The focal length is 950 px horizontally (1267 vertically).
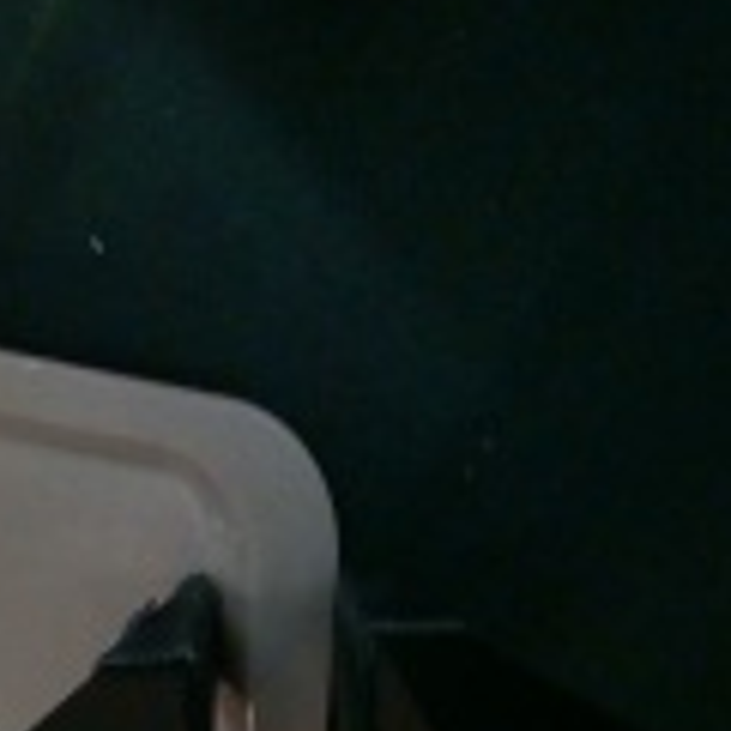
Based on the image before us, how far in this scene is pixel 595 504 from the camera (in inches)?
5.43

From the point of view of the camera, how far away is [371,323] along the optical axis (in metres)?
0.13

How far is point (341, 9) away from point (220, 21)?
15mm

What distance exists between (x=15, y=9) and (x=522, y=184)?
66mm

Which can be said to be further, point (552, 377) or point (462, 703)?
point (552, 377)

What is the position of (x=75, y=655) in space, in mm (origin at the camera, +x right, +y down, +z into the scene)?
(-42, 31, 131)

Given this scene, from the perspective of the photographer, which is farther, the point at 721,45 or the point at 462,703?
the point at 721,45

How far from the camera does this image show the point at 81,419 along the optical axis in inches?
4.83

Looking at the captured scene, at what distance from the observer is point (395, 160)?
0.12 metres

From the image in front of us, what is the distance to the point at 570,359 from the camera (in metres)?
0.13

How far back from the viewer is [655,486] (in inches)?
5.47

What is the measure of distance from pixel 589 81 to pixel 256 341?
4.9cm

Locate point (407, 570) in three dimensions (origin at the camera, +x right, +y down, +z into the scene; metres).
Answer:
(0.006, 0.022, 0.135)

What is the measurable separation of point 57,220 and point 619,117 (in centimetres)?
7.2

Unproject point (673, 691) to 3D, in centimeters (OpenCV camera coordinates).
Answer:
(4.5, 3.7, 14.5)

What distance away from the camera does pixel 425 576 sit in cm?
13.6

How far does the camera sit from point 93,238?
12.0 centimetres

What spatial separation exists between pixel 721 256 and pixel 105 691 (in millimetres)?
91

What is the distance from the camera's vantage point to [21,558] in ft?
0.42

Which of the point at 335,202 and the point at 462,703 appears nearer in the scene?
the point at 462,703
